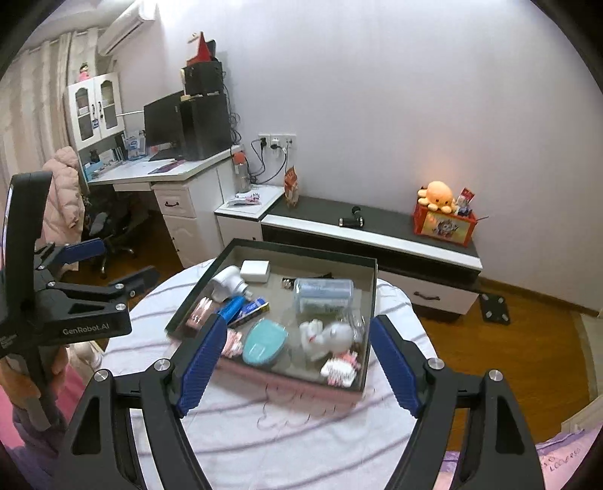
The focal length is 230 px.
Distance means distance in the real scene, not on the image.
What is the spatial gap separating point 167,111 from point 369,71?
128.3cm

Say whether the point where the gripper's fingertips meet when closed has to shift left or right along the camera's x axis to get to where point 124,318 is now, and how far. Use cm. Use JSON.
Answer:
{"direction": "left", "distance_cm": 10.3}

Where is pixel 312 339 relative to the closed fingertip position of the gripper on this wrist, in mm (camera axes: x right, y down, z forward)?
(18, 68, 156)

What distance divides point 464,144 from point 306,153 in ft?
3.000

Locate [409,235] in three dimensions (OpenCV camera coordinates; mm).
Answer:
(563, -114, 1072)

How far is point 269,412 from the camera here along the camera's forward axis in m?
0.250

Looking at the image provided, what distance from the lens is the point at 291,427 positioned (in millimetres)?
233

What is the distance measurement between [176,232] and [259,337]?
1.201 m

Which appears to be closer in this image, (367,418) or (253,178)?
(367,418)

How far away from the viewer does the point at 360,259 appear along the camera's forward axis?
0.398 meters

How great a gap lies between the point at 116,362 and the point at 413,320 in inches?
20.41

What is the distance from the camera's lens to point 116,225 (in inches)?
56.97

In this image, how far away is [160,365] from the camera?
2.79 inches

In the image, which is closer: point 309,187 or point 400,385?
point 400,385

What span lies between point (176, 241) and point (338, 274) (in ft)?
4.029

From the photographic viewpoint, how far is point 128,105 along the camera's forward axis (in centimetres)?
139.8

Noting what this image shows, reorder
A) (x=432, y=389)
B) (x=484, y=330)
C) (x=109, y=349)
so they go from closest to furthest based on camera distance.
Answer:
(x=432, y=389) → (x=109, y=349) → (x=484, y=330)

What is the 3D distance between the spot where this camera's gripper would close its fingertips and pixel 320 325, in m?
0.200

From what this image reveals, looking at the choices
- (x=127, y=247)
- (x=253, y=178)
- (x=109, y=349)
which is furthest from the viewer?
(x=127, y=247)

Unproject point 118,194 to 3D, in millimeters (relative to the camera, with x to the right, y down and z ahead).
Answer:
(-1536, -547, 1503)

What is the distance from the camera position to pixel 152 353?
12.06 inches

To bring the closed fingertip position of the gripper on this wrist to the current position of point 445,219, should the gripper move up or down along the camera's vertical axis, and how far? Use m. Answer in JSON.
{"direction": "up", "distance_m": 0.231}

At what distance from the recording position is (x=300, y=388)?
0.254m

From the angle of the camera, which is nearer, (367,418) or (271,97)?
(367,418)

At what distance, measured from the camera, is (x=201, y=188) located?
112.4 centimetres

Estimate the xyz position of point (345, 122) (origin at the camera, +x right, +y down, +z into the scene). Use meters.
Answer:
(0.258, -0.724, 1.072)

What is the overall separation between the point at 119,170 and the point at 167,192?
867mm
